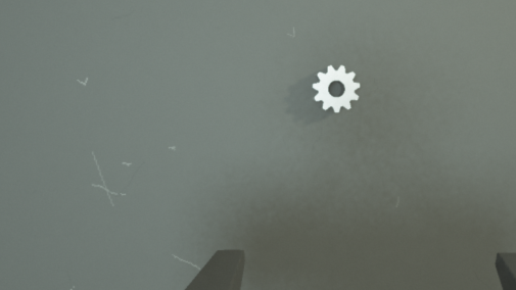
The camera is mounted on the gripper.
fingertips → the gear at (343, 93) - 14.1 centimeters
fingertip-to-spot at (86, 161) distance - 18.5 centimeters
